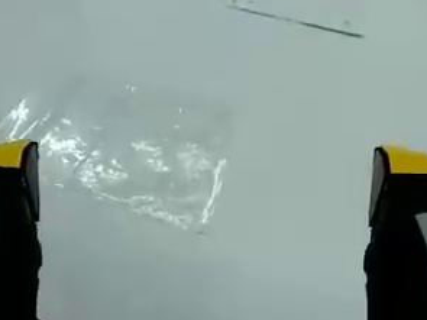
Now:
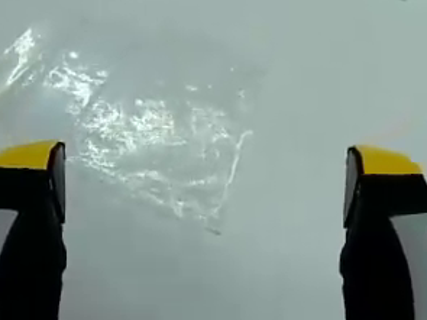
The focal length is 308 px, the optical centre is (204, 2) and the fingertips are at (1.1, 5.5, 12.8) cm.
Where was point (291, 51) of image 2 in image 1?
[260, 95]
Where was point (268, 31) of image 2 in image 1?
[239, 80]
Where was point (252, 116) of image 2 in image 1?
[227, 150]
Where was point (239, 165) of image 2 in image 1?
[217, 185]
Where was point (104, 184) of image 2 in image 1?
[102, 204]
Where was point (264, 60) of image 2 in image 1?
[235, 104]
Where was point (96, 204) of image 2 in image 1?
[95, 220]
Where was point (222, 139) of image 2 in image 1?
[202, 165]
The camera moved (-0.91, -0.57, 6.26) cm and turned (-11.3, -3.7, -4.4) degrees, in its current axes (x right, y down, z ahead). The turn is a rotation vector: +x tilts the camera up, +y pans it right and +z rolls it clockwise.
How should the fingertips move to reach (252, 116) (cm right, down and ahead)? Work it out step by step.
Match in image 1: (227, 150)
Lens distortion: too large to triangulate
Depth ≈ 24.6 cm
Right of the camera ≈ 4.1 cm
Down from the camera ≈ 9.6 cm
From the fingertips = (right, down, depth) - fingertips = (4.1, 9.6, 24.6) - (1.1, 5.5, 12.8) = (3.0, 4.1, 11.8) cm
Is that point where the fingertips would close? no
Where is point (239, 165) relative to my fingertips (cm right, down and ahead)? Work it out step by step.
Match in image 1: (217, 185)
Lens distortion: too large to triangulate
Depth ≈ 20.7 cm
Right of the camera ≈ 2.7 cm
Down from the camera ≈ 12.2 cm
From the fingertips = (right, down, depth) - fingertips = (2.7, 12.2, 20.7) - (1.1, 5.5, 12.8) = (1.6, 6.7, 7.9) cm
Is that point where the fingertips would close? no
